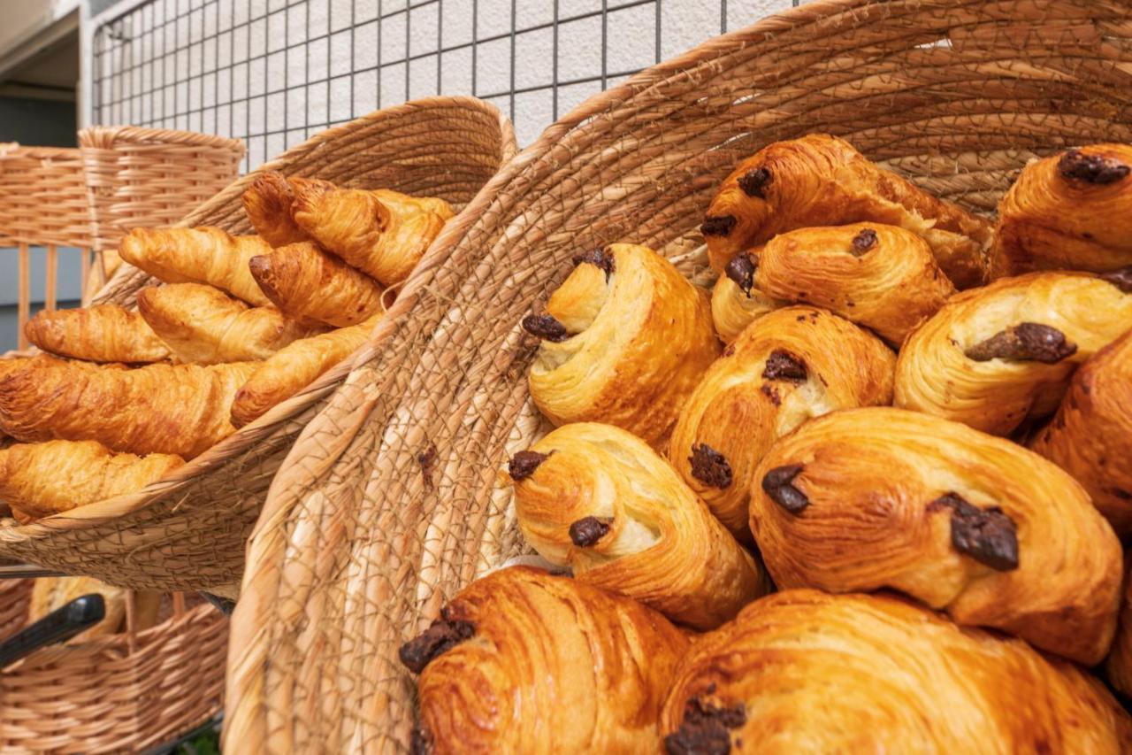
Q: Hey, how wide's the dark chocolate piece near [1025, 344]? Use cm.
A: 1.2 centimeters.
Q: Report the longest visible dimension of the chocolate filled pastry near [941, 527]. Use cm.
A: 10.2 centimeters.
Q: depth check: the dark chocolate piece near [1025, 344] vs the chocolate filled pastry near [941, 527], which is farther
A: The dark chocolate piece.
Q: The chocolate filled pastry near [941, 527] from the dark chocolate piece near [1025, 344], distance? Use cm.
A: 7.5 centimeters.
